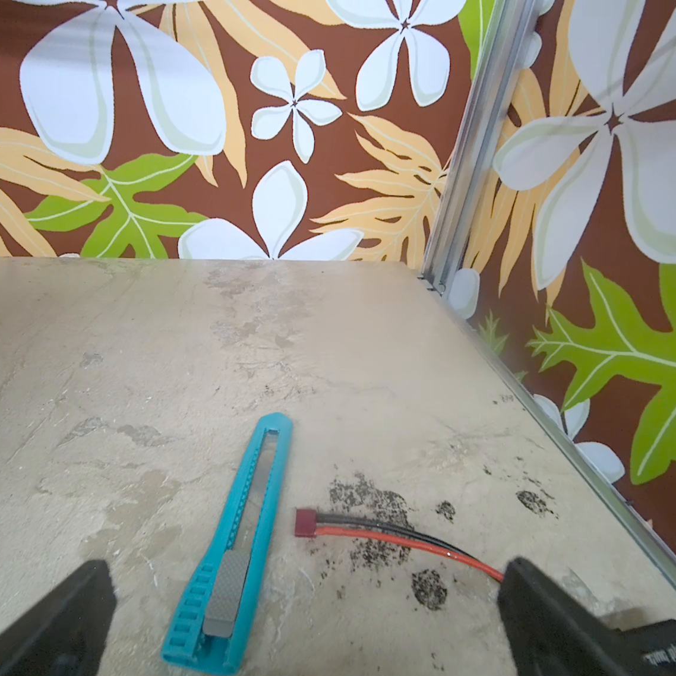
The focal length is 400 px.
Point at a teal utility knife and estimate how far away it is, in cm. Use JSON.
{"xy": [209, 632], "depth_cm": 16.8}
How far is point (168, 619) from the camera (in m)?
0.183
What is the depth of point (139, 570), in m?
0.198
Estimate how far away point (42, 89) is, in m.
0.373
